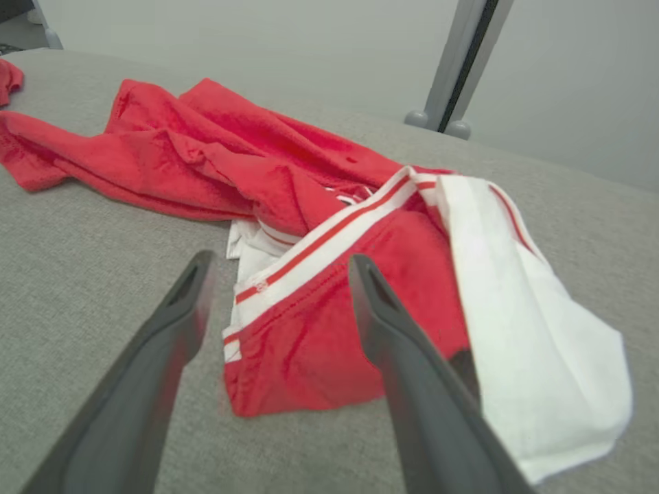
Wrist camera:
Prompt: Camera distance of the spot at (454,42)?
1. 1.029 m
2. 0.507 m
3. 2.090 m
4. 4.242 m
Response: 2

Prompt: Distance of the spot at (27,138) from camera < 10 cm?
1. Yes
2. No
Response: 2

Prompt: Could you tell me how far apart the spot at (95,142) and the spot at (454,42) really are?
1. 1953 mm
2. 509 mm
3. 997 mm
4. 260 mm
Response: 2

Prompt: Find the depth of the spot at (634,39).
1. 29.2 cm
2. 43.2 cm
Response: 2

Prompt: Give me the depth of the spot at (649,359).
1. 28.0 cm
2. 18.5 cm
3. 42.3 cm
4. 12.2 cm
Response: 2

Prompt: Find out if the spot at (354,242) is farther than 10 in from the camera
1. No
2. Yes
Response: 1

